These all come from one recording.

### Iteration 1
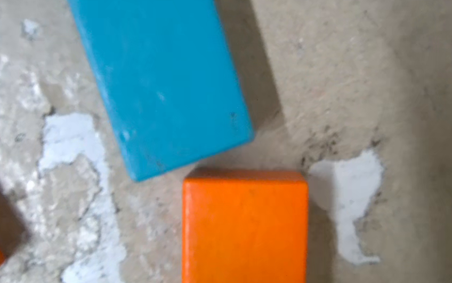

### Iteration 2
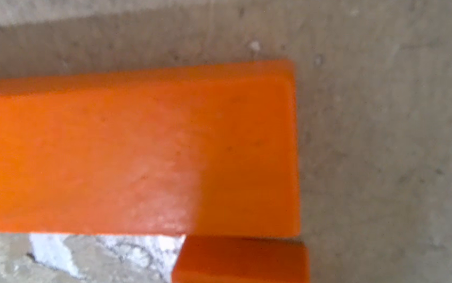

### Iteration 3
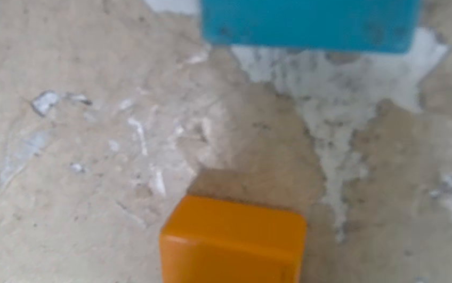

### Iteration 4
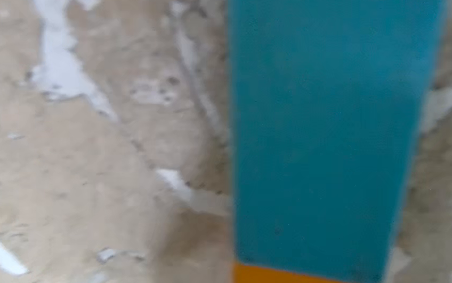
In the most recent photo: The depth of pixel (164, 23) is 7.2 centimeters.
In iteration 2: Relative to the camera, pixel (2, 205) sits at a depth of 7.6 centimeters.
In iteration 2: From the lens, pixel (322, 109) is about 7.0 centimeters away.
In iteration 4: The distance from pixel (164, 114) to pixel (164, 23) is 1.8 centimeters.
